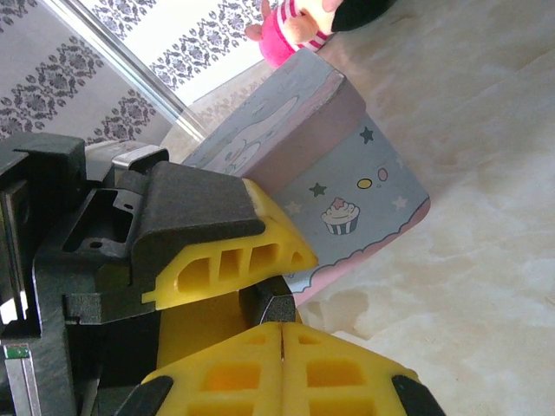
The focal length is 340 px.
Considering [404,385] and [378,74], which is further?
[378,74]

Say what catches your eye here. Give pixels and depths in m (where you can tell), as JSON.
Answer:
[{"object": "padlock", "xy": [267, 302], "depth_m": 0.113}, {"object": "pale blue box", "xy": [347, 165]}]

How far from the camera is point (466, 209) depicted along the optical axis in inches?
6.79

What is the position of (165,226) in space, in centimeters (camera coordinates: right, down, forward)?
(-3.2, 0.5, 9.6)

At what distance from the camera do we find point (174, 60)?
2.195ft

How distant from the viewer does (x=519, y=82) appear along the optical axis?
0.199m

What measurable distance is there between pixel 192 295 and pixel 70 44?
741 millimetres

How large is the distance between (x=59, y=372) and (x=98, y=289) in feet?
0.096

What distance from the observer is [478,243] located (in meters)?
0.158

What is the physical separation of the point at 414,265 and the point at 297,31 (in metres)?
0.312

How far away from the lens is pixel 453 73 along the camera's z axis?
242 mm

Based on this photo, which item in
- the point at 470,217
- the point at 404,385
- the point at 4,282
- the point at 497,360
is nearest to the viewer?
the point at 404,385

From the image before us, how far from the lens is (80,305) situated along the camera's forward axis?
88 mm

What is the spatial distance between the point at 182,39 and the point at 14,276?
64.0 cm

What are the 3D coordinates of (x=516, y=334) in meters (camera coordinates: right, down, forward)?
(0.091, 0.049, 0.128)

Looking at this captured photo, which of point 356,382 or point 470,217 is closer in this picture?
point 356,382

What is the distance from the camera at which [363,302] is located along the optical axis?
0.584ft

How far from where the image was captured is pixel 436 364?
140 mm
